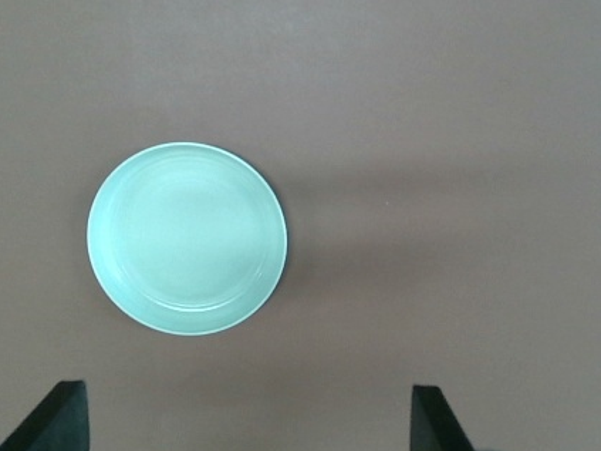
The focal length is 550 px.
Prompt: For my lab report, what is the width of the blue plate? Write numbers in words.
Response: twenty centimetres

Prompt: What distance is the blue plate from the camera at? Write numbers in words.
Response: fifty-six centimetres

